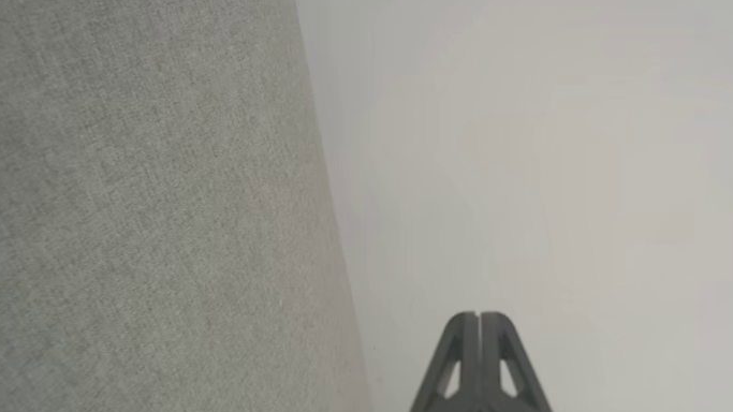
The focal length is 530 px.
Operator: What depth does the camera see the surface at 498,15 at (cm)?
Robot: 55.0 centimeters
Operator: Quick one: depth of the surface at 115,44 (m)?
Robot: 0.218 meters
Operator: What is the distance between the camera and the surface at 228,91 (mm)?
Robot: 296 millimeters
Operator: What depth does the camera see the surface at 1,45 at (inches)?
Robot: 6.9 inches
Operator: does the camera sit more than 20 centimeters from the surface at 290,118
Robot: yes
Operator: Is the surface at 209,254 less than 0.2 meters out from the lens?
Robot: no
